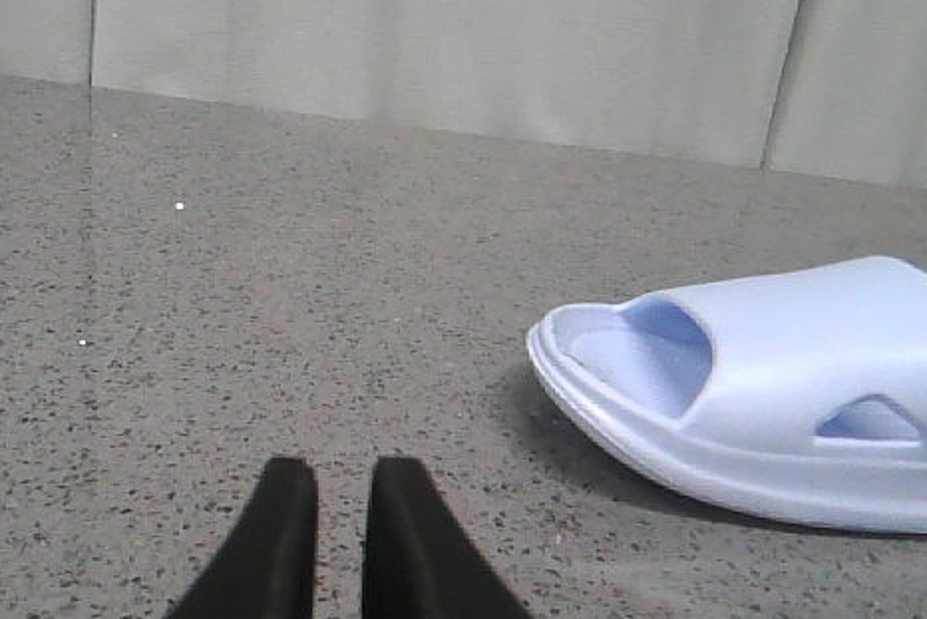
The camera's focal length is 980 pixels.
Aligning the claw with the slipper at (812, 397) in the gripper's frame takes 13.0 cm right and 6.2 cm down.
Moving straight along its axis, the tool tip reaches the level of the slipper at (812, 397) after 14.2 cm.
